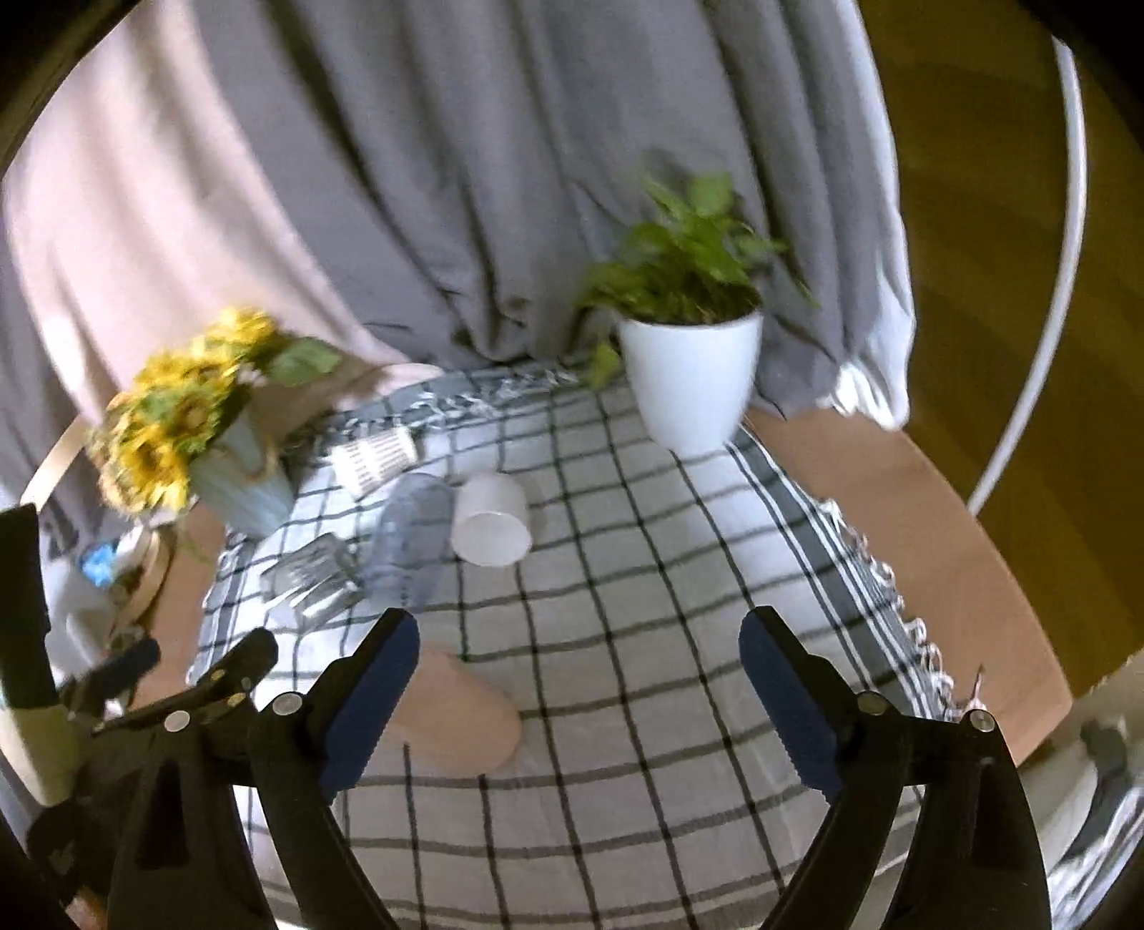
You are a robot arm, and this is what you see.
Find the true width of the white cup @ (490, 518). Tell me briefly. About 6.2 cm.
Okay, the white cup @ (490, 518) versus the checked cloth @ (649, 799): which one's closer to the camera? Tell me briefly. the checked cloth
